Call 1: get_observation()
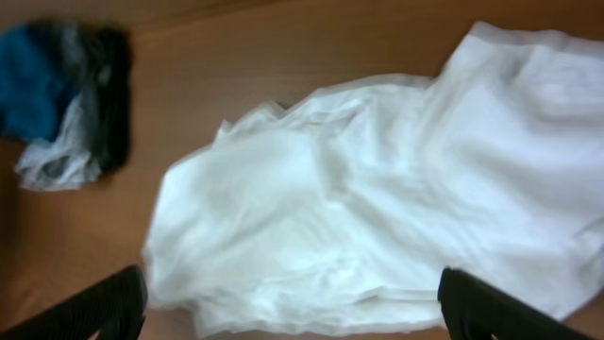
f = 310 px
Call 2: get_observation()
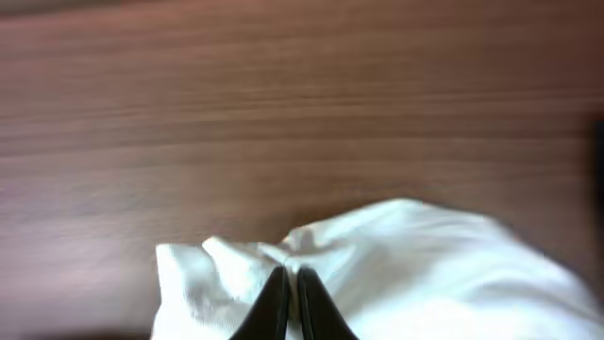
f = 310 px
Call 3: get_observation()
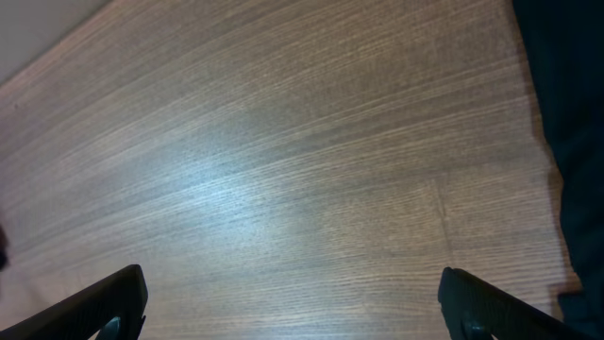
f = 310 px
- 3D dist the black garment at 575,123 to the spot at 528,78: 1.6 in
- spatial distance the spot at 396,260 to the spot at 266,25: 9.2 in
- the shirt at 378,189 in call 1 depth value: 12.0 in
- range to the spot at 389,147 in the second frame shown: 7.2 in
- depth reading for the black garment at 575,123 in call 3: 7.7 in
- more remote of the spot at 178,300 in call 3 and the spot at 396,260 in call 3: The spot at 178,300 in call 3
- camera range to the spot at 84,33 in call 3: 14.4 in
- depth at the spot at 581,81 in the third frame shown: 7.6 in
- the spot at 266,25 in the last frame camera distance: 10.9 in
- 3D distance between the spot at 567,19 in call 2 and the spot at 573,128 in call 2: 2.9 in
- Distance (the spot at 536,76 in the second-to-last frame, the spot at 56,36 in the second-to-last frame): 12.3 in
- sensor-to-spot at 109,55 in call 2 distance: 7.8 in
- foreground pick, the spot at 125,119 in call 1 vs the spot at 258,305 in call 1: The spot at 258,305 in call 1
